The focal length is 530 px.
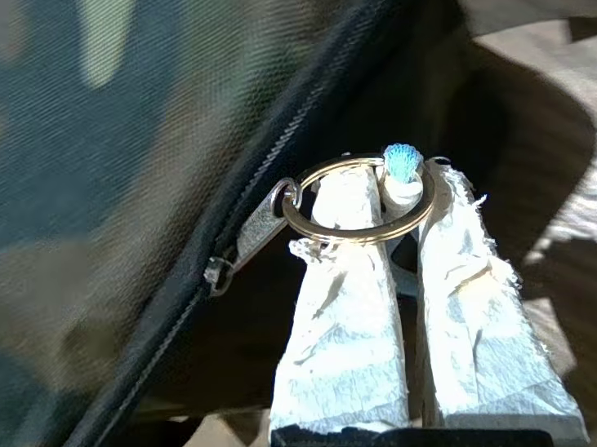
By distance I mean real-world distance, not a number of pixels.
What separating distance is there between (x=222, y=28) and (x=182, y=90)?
19mm

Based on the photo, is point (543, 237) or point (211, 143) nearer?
point (211, 143)

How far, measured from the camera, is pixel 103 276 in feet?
0.502

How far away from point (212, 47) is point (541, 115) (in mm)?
181

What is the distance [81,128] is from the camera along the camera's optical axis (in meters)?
0.164

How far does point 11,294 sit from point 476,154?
21.4cm

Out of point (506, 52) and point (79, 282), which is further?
point (506, 52)

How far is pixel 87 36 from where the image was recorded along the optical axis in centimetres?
16.5

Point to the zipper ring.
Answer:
(358, 201)

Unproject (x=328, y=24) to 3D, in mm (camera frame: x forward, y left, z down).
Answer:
(128, -7, -49)

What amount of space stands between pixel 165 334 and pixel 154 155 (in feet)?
0.157

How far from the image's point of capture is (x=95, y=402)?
154 millimetres

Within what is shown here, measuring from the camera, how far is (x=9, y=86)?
18.9 cm

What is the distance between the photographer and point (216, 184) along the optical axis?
0.437ft

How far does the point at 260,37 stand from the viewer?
0.131 metres

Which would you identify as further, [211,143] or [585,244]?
[585,244]

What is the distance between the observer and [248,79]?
131mm

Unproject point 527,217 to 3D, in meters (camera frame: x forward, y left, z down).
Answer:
(0.250, -0.113, -0.003)
